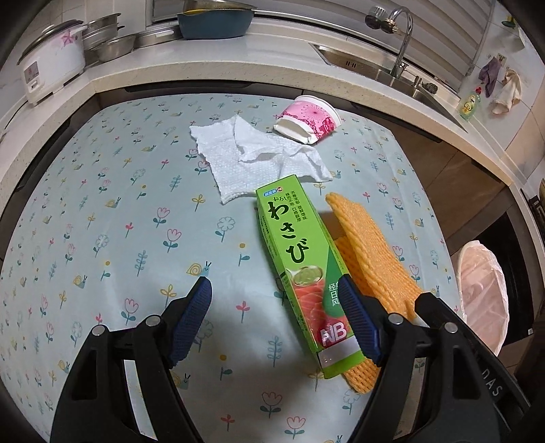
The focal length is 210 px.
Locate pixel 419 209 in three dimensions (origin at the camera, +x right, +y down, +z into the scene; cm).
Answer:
(20.9, -1.8, 24.9)

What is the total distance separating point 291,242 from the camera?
0.160m

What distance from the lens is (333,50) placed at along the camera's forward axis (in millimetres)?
625

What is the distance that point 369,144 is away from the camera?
0.317 metres

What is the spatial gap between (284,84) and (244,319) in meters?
0.395

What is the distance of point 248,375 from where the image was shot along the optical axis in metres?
0.125

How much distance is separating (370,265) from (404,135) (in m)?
0.453

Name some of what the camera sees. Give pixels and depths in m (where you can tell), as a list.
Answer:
- sink (361, 61): 0.634 m
- flowered tablecloth (119, 211): 0.184 m
- counter (273, 68): 0.316 m
- orange foam net (375, 273)
- white paper towel (255, 157): 0.238 m
- tipped pink paper cup (308, 119): 0.268 m

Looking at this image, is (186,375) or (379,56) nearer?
(186,375)

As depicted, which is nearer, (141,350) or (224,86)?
(141,350)

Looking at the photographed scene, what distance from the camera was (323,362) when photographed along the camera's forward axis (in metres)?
0.114

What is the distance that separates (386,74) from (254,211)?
0.904m

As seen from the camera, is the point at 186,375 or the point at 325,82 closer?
the point at 186,375

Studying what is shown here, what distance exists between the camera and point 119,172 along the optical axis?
21.3 centimetres

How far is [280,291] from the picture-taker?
16.6cm

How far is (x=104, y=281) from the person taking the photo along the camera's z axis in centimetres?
14.2

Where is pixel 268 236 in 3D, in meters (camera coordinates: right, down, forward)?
(-0.004, 0.012, 0.169)

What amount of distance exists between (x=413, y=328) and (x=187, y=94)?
1.546ft
